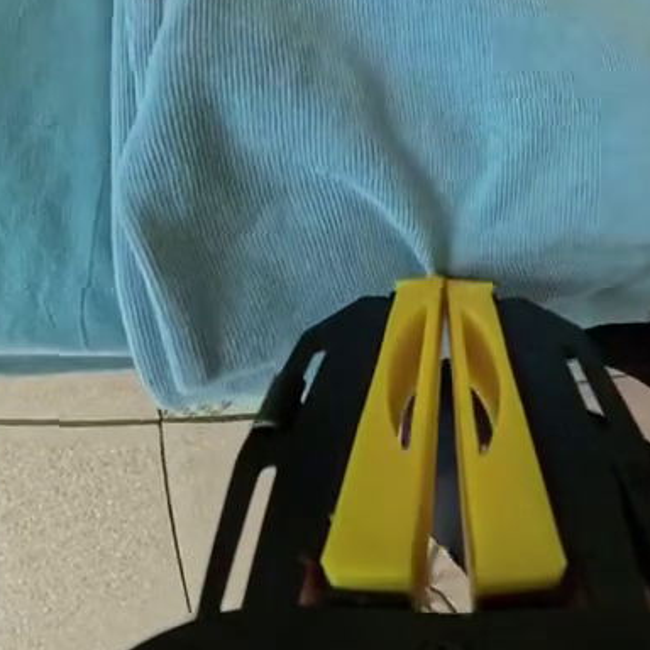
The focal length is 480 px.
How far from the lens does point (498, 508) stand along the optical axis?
0.068 m

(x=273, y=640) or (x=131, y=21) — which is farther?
(x=131, y=21)

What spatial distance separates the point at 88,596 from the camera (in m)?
0.751

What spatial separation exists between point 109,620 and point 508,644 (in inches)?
38.10

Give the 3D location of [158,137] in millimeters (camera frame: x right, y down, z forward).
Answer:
(-64, -66, 164)

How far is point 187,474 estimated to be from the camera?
30.78 inches

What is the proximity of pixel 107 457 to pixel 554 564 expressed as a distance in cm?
83.6

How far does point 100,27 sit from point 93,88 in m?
0.035

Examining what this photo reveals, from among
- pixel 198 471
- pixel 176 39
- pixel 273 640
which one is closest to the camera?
pixel 273 640

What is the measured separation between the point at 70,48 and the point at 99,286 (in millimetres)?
116

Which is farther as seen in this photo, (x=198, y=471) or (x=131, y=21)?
(x=198, y=471)

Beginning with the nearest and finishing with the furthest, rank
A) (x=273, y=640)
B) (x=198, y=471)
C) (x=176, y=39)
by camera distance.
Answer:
(x=273, y=640), (x=176, y=39), (x=198, y=471)

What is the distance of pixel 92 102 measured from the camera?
194 mm

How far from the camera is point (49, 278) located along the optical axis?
0.649 ft

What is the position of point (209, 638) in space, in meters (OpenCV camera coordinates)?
(-0.017, 0.041, 0.055)

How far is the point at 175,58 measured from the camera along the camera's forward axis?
16.1cm

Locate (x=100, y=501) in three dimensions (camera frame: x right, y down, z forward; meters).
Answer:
(-0.397, 0.298, 0.762)

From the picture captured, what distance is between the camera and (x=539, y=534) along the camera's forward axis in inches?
2.47

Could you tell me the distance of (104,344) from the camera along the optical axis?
214 mm

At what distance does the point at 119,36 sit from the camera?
0.576 ft

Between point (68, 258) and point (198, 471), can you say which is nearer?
point (68, 258)

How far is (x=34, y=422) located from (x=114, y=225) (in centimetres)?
74.6

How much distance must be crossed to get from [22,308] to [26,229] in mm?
35
